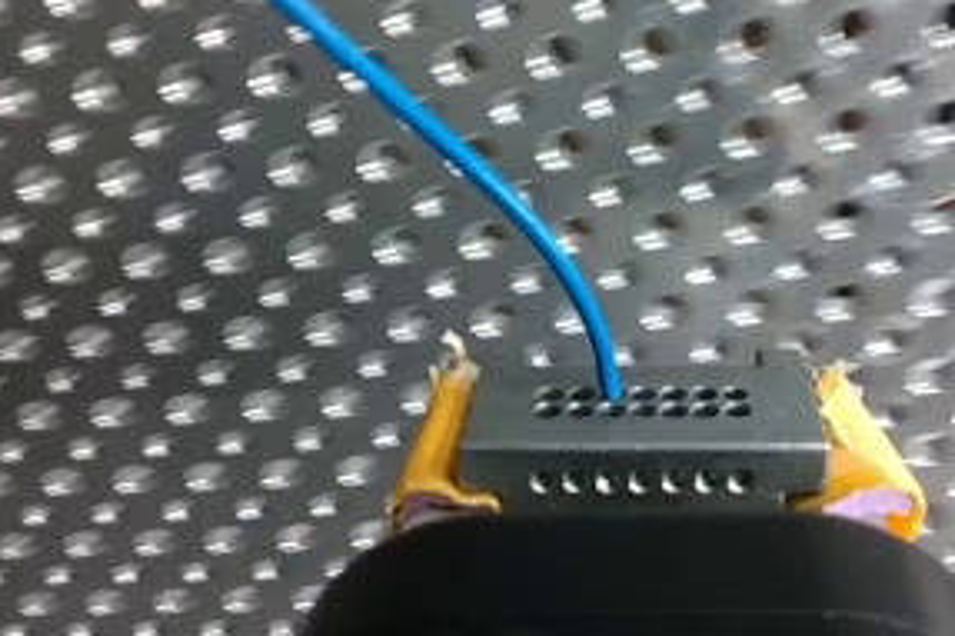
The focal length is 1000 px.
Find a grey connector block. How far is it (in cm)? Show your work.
Position in the image: (713, 444)
Endpoints: (463, 437), (822, 430)
Apparent size = sqrt((822 - 463)^2 + (437 - 430)^2) = 359 px
Real size ≈ 4.1 cm
Depth = focal length * real size / apparent size = 1000 * 4.1 / 359 = 11.4 cm
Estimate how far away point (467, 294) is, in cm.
23.2
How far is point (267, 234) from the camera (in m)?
0.230
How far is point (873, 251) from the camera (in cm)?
22.1
